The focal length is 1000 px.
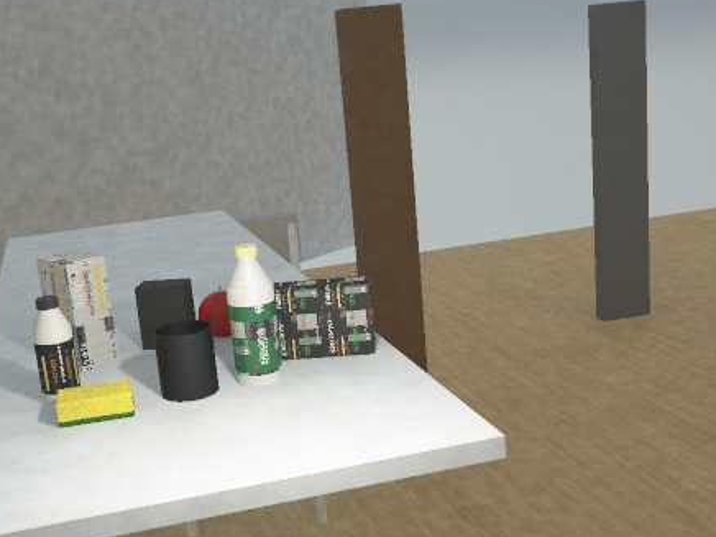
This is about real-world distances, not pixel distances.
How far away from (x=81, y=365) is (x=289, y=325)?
1.039 feet

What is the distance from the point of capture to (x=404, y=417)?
3.834ft

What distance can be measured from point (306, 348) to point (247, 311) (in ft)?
0.499

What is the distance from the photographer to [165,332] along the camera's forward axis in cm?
132.3

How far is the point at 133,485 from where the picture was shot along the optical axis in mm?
1040

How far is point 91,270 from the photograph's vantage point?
143.6 cm

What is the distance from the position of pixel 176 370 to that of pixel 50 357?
0.571 feet

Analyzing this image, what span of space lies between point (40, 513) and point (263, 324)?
410 millimetres

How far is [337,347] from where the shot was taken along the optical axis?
141.4 centimetres

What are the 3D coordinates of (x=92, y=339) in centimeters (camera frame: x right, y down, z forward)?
(-39.1, 10.4, 144.8)

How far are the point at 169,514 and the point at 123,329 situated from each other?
0.702 m

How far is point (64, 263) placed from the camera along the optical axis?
140.8 centimetres

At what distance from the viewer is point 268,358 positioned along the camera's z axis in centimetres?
131.4

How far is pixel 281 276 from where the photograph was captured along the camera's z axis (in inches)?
76.50

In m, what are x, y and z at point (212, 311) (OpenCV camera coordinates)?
(-0.224, 0.066, 1.525)

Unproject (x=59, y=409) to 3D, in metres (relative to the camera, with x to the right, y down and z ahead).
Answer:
(-0.371, 0.176, 1.218)

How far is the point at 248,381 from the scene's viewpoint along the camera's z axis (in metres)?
1.318
